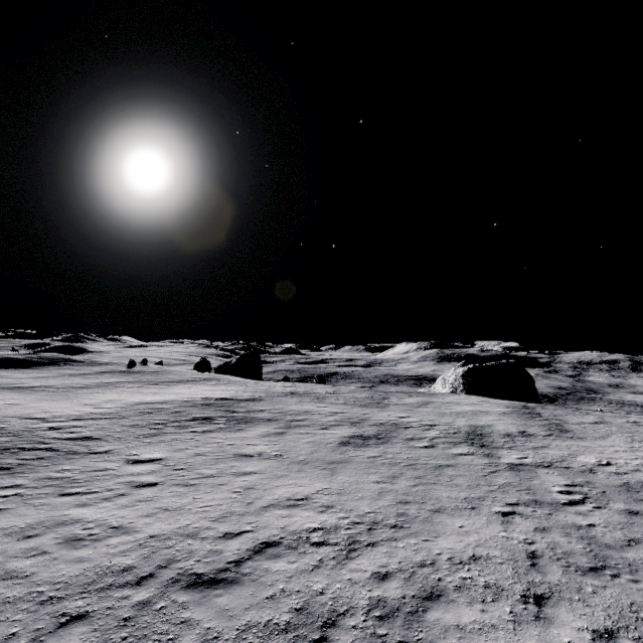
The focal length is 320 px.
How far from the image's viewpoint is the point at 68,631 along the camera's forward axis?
5.62 metres

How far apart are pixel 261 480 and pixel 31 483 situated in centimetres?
841

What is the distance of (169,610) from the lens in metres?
6.17

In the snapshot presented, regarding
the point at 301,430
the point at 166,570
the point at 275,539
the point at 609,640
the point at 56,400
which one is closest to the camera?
the point at 609,640

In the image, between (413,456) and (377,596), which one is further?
(413,456)

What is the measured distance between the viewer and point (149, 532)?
8852mm

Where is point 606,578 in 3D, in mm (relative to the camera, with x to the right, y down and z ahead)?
(6745, 6136, 7565)

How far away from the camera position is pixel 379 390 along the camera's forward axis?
4384cm

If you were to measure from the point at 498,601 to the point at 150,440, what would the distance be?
17.6 metres

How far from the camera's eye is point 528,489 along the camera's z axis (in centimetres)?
1288

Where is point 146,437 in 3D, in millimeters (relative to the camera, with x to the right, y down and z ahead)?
(-10174, 6861, 18655)

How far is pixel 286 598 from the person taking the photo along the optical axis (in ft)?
21.6

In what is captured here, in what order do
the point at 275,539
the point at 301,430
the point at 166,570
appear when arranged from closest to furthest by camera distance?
the point at 166,570
the point at 275,539
the point at 301,430

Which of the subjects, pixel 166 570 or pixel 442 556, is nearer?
pixel 166 570

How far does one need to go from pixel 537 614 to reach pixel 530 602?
329 mm

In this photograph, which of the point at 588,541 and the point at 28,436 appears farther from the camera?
the point at 28,436

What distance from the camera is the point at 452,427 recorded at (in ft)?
79.0

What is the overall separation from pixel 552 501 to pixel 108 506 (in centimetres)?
1547

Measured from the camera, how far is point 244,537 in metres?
8.75

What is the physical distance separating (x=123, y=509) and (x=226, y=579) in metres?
5.17

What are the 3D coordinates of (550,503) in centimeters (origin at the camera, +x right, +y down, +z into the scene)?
(832, 670, 1162)

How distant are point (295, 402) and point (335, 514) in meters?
23.3

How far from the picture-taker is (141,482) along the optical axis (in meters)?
12.3
